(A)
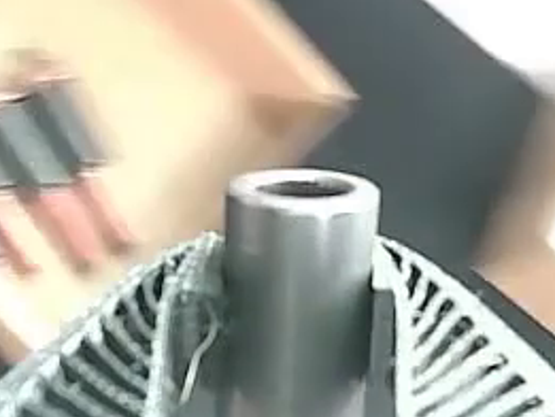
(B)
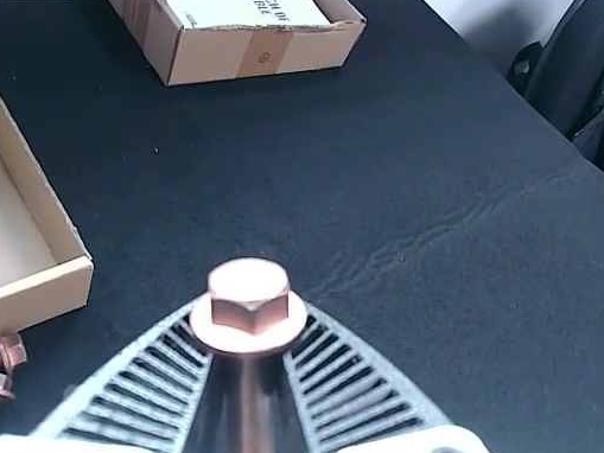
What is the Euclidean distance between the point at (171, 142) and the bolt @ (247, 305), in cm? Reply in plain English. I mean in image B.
Somewhere around 28.3 centimetres.
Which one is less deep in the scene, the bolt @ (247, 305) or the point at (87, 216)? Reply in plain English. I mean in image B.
The bolt @ (247, 305).
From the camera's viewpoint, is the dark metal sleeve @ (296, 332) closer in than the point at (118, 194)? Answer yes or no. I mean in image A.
yes
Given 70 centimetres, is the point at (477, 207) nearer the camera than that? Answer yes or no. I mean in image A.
yes
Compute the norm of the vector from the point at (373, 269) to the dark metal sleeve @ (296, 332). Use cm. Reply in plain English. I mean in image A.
approx 1.4 centimetres
